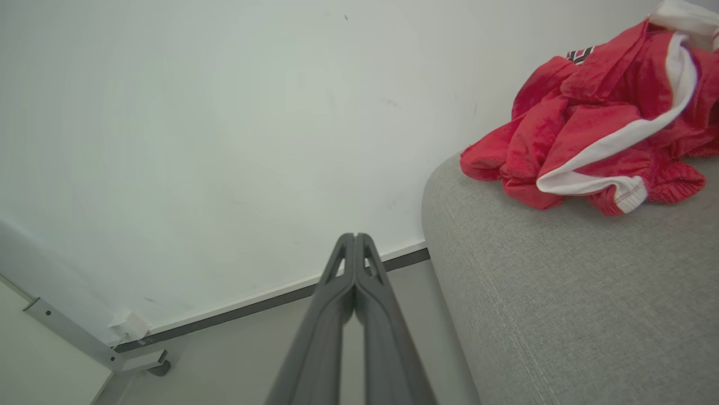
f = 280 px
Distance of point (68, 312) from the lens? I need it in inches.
approx. 35.7 inches
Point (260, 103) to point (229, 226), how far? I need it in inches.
approx. 12.9 inches
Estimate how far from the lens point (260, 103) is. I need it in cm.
approx. 55.3 centimetres
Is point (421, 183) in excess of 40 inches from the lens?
no
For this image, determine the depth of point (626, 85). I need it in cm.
approx. 20.3 centimetres
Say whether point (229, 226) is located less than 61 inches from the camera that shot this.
yes
